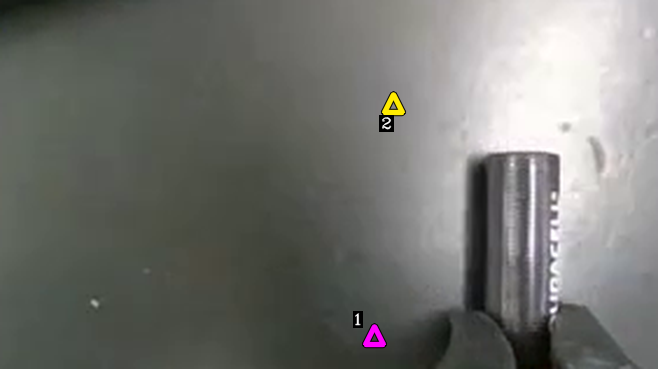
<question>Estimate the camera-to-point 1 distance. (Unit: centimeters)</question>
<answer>10.7</answer>
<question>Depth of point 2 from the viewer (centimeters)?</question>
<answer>10.8</answer>
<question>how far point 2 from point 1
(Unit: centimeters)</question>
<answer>3.3</answer>
